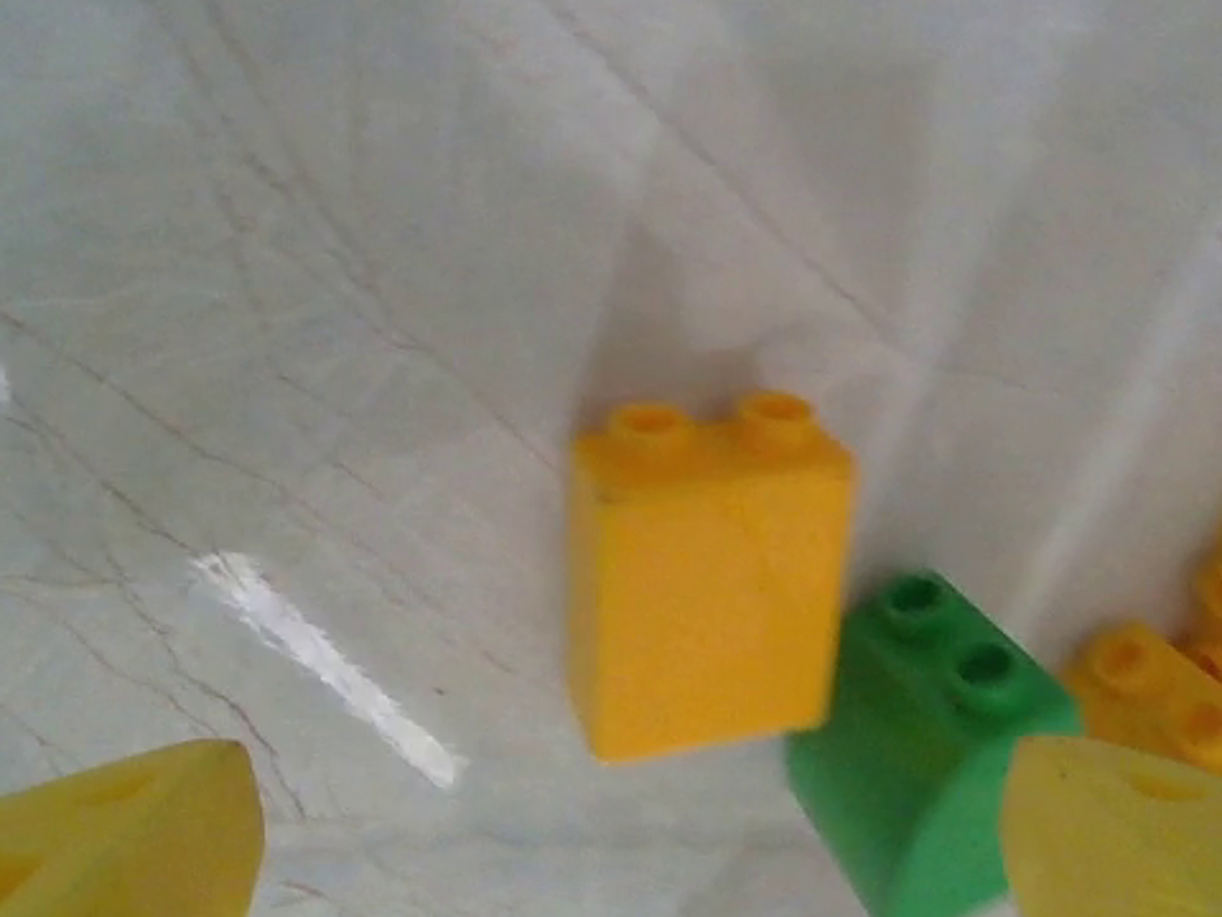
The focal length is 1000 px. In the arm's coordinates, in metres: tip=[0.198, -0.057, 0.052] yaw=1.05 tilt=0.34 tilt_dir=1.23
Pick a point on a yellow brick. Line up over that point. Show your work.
Yellow brick: pixel (706, 526)
Spot straight below the gripper: (525, 580)
Offset right in the picture: about 0.018 m
Offset up in the picture: about 0.014 m
Picture right, in the arm's axes = (cos(yaw), sin(yaw)) = (cos(1.05), sin(1.05)) = (0.498, 0.867)
Picture up, in the arm's axes = (-sin(yaw), cos(yaw)) = (-0.867, 0.498)
Move = offset right * picture right + offset up * picture up = 0.018 * (0.498, 0.867) + 0.014 * (-0.867, 0.498) = (-0.003, 0.023) m
New position = tip + move = (0.198, -0.057) + (-0.003, 0.023) = (0.195, -0.034) m
Distance to move = sqrt((-0.003)^2 + 0.023^2) = 0.023 m
Lined up before moving (within 0.02 m)? 0.023 >= 0.02, so no
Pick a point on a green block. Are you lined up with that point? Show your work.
Green block: pixel (899, 780)
Spot straight below the gripper: (525, 580)
Offset right in the picture: about 0.041 m
Offset up in the picture: about -0.023 m
Picture right, in the arm's axes = (cos(yaw), sin(yaw)) = (cos(1.05), sin(1.05)) = (0.498, 0.867)
Picture up, in the arm's axes = (-sin(yaw), cos(yaw)) = (-0.867, 0.498)
Move = offset right * picture right + offset up * picture up = 0.041 * (0.498, 0.867) + (-0.023) * (-0.867, 0.498) = (0.040, 0.024) m
New position = tip + move = (0.198, -0.057) + (0.040, 0.024) = (0.238, -0.033) m
Distance to move = sqrt(0.040^2 + 0.024^2) = 0.047 m
Lined up (within 0.02 m)? 0.047 >= 0.02, so no
